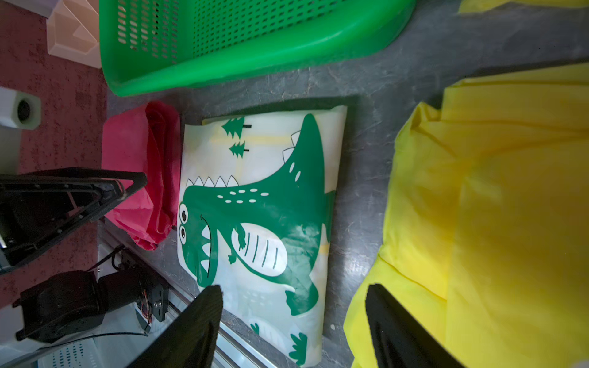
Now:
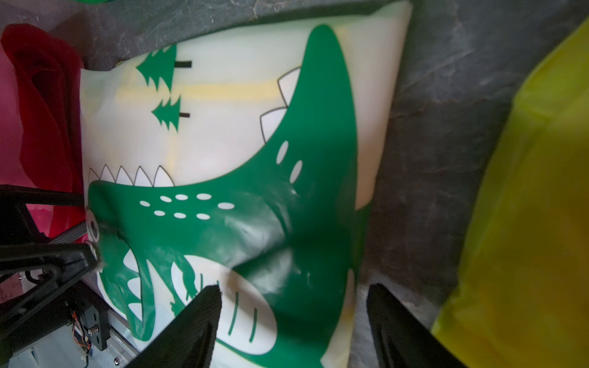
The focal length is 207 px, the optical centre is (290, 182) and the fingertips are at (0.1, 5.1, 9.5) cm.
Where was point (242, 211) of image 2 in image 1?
[272, 196]
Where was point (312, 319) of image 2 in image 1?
[304, 251]
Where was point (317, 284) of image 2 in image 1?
[308, 232]
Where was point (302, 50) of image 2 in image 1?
[301, 124]
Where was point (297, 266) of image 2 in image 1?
[297, 223]
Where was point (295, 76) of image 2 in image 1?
[298, 134]
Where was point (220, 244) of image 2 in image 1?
[260, 215]
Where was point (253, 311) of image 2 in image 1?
[276, 249]
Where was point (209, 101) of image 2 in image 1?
[259, 144]
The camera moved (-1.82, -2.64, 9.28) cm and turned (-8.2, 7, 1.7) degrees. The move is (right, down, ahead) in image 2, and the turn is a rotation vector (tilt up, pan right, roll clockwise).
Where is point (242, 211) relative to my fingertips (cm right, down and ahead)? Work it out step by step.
Match in image 1: (272, 196)
Lens distortion: small
With the camera's turn undone = (272, 196) rotated by (8.2, -7, -1.7) degrees = (246, 167)
Disparity in y = 167 - 211 = -44 px
Pixels from centre = 167 - 182 = -15 px
Depth = (focal length * move down - pixels from centre * move ahead) / disparity = (207 * (-2.64) - (-15) * 9.28) / (-44) = (-546.48 - (-139.2)) / (-44) = -407.28 / (-44) = 9.3 cm
Right of the camera = (x - centre x) * depth / focal length = (242 - 290) * 9.3 / 207 = -2.2 cm
Down from the camera = (y - centre y) * depth / focal length = (211 - 182) * 9.3 / 207 = 1.3 cm
Offset = (right, down, depth) - fingertips = (-2.2, 1.3, 9.3) - (0.1, 5.1, 9.5) = (-2.3, -3.8, -0.2) cm
If I closed now, would that point be between the fingertips? no
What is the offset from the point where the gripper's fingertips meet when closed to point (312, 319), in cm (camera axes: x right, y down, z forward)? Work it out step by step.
Match in image 1: (304, 251)
Lens distortion: small
With the camera's turn undone = (304, 251) rotated by (8.2, -7, -1.7) degrees = (280, 219)
Disparity in y = 219 - 319 = -100 px
Pixels from centre = 219 - 182 = 37 px
Depth = (focal length * move down - pixels from centre * move ahead) / disparity = (207 * (-2.64) - 37 * 9.28) / (-100) = (-546.48 - 343.36) / (-100) = -889.84 / (-100) = 8.9 cm
Right of the camera: about 0.9 cm
Down from the camera: about 5.5 cm
Offset = (right, down, depth) - fingertips = (0.9, 5.5, 8.9) - (0.1, 5.1, 9.5) = (0.8, 0.4, -0.6) cm
If I closed now, would that point be between the fingertips? yes
